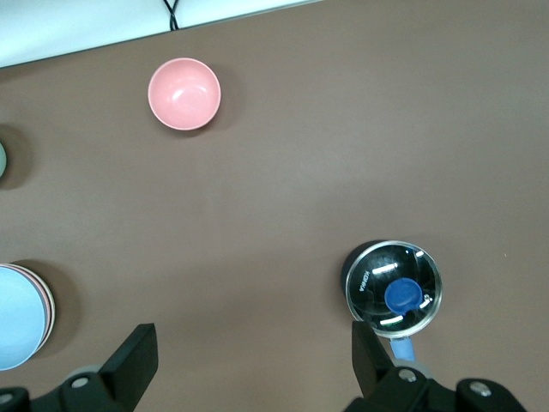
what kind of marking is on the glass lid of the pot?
There is a bit of white lettering on the glass.
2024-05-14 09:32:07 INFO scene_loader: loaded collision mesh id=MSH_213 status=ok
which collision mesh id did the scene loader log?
The logged collision mesh id is MSH_213.
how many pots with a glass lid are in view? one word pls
One
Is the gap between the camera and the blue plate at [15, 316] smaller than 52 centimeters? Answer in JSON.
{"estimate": false}
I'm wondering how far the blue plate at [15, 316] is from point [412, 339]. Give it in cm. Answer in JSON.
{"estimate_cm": 79.3}
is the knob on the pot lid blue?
Yes, it's blue.
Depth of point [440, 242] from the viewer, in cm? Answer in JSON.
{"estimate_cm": 66.2}
